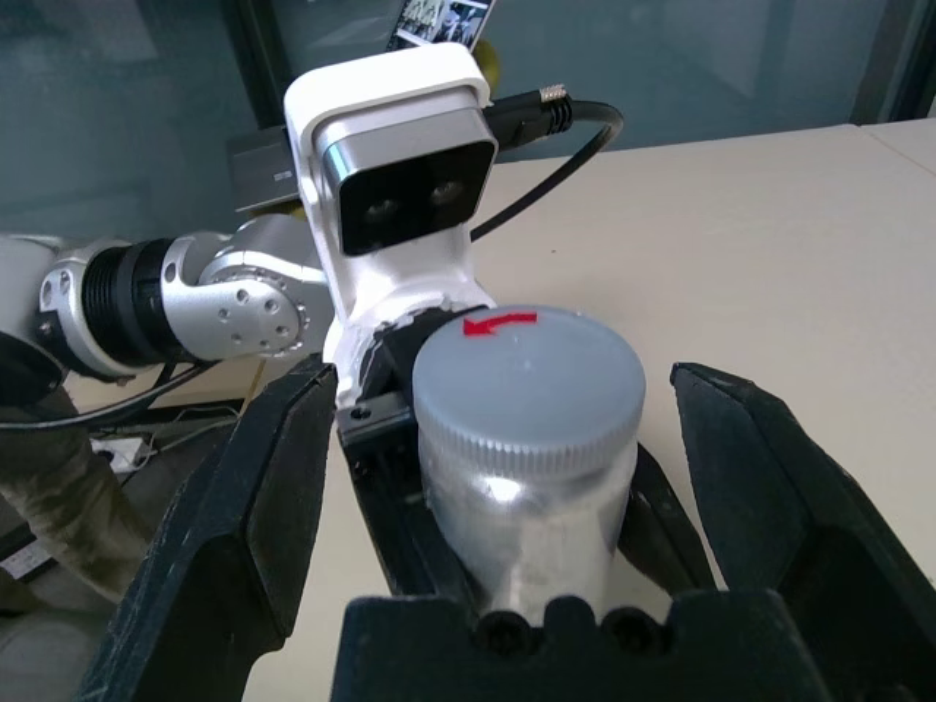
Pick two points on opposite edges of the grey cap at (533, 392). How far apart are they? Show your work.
Physical size: about 5.0 cm
Edge pixels: (414, 392), (644, 392)
Size in the image = 644 - 414 = 230 px
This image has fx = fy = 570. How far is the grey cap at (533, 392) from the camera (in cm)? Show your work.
Depth = focal length * physical size / size in the image = 570 * 5.0 / 230 = 12.4 cm
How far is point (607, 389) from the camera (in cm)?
12.3
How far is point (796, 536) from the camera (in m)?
0.078
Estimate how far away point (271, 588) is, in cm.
8.5
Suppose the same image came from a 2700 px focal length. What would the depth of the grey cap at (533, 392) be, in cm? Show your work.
Depth = focal length * physical size / size in the image = 2700 * 5.0 / 230 = 58.7 cm
